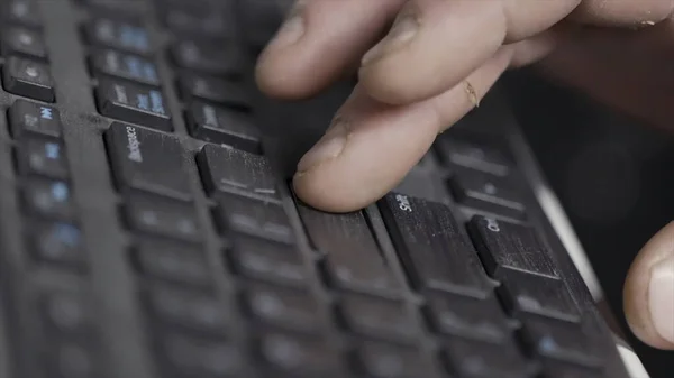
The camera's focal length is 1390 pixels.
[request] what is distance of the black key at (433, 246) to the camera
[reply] around 0.307 m
